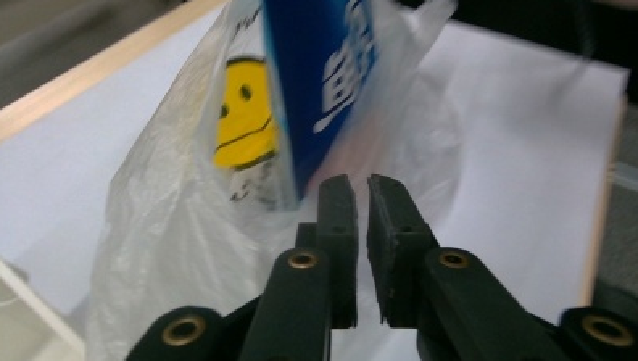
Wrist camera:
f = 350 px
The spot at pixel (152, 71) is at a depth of 40.4 cm.
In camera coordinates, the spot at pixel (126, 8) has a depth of 175.9 cm.
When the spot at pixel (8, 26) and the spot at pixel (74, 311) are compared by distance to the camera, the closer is the spot at pixel (74, 311).
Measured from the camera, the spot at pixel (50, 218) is 29.0 cm away.
